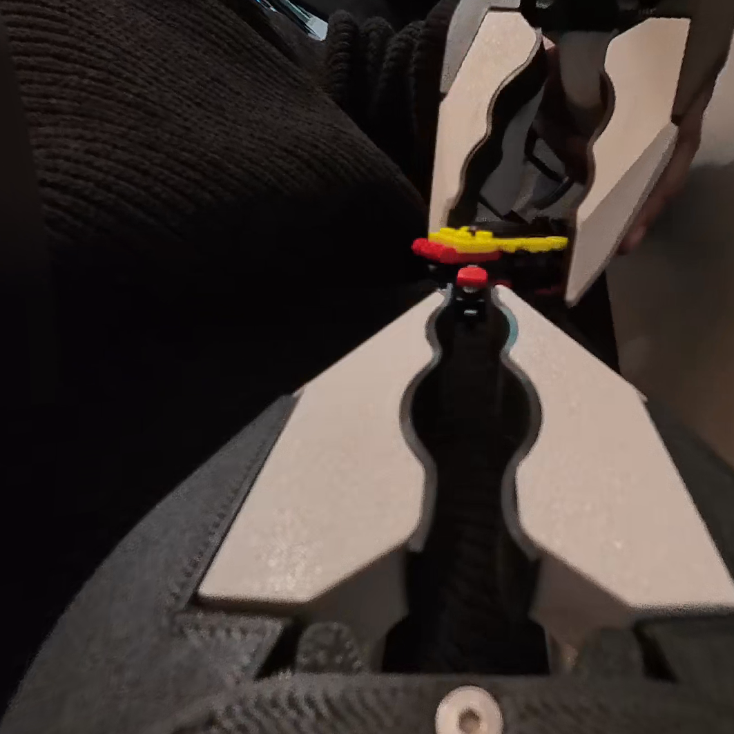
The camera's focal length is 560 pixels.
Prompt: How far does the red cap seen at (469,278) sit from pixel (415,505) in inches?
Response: Between pixel (415,505) and the red cap seen at (469,278), the distance is 3.2 inches.

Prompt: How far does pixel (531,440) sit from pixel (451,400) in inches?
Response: Between pixel (451,400) and pixel (531,440), the distance is 5.5 inches.

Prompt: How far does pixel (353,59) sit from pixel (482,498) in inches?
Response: Between pixel (482,498) and pixel (353,59), the distance is 11.4 inches.

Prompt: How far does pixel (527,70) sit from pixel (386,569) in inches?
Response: Between pixel (386,569) and pixel (527,70), the distance is 7.1 inches.

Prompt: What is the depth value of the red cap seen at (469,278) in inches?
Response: The distance between the lens and the red cap seen at (469,278) is 5.6 inches.

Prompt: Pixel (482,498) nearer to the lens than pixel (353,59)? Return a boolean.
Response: true

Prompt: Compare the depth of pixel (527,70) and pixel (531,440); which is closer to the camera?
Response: Checking pixel (527,70) against pixel (531,440), the one with less depth is pixel (531,440).

